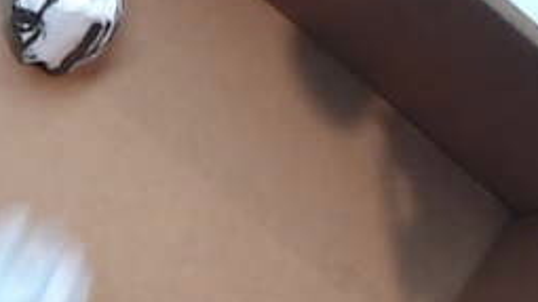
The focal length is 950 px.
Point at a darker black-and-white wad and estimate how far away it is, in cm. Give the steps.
Position in the image: (66, 7)
Opposite edges: (9, 9), (123, 9)
Size in pixels = 123 - 9 = 114 px
Physical size ~ 2.8 cm
Depth = focal length * physical size / size in pixels = 950 * 2.8 / 114 = 23.3 cm
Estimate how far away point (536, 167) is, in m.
0.257
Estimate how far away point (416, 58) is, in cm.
25.1
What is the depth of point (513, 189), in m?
0.271
